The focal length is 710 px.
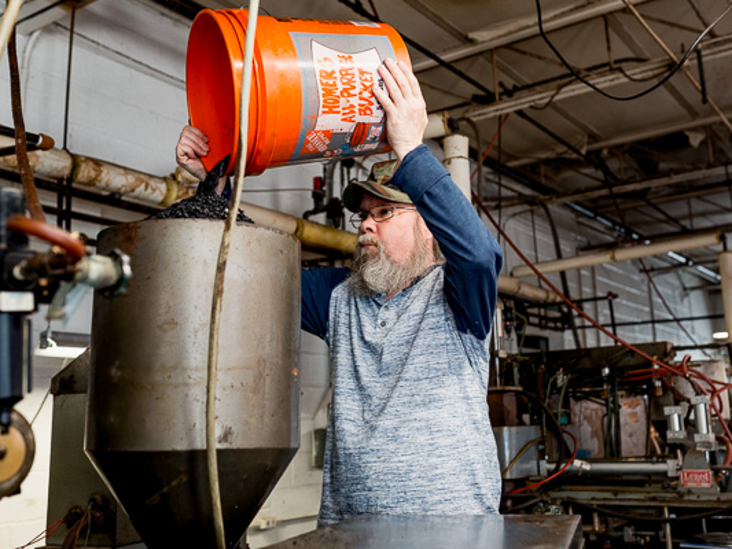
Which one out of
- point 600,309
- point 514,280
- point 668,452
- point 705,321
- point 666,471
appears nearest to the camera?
point 666,471

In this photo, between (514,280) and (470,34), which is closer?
(470,34)

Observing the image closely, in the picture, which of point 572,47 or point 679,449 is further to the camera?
point 572,47

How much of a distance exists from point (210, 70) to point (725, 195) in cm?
736

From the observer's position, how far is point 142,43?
339cm

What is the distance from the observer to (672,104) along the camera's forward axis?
506 centimetres

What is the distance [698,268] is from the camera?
10591 mm

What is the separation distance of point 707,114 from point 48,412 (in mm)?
4824

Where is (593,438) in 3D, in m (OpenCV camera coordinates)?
(1.41, 1.02, 4.38)

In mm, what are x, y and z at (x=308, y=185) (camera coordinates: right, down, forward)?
(-346, -531, 4264)

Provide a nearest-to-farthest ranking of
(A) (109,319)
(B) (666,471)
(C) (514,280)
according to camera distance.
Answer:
(A) (109,319)
(B) (666,471)
(C) (514,280)

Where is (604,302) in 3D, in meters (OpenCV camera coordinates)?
(2.72, 0.32, 8.03)

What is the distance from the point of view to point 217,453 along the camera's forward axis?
0.82 meters

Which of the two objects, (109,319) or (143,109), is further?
(143,109)

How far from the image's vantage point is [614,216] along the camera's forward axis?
311 inches

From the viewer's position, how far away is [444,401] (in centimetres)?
139

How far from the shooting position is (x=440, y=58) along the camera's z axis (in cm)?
397

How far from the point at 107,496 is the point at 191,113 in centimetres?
71

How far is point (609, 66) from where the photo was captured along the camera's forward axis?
3.77 metres

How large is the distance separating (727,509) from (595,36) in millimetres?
2590

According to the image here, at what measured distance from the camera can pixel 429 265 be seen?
1634 mm

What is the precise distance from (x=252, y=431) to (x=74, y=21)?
2836 mm

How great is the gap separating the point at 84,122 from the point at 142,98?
0.38 metres
